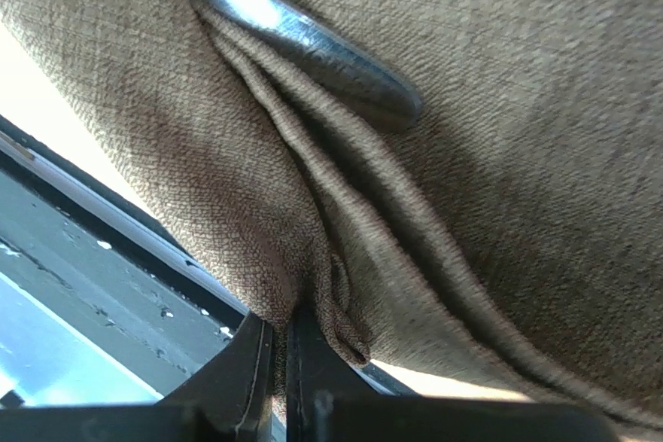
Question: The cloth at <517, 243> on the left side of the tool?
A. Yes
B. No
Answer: B

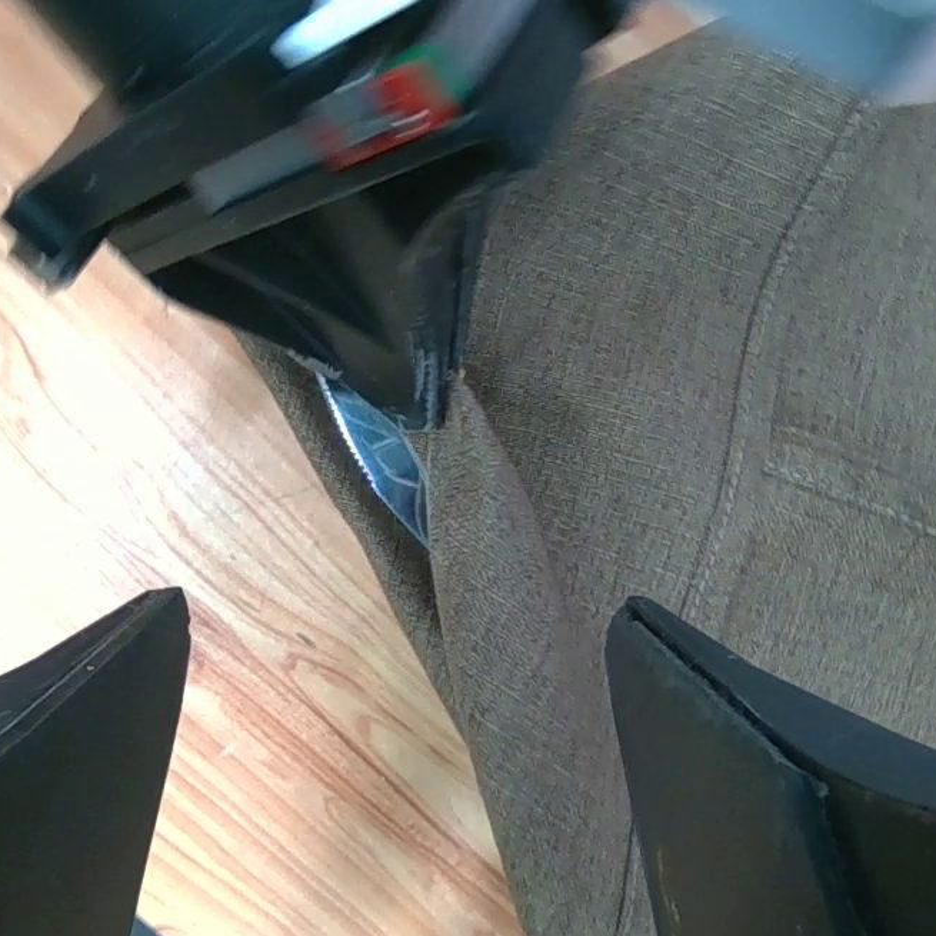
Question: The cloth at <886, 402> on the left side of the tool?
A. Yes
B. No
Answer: B

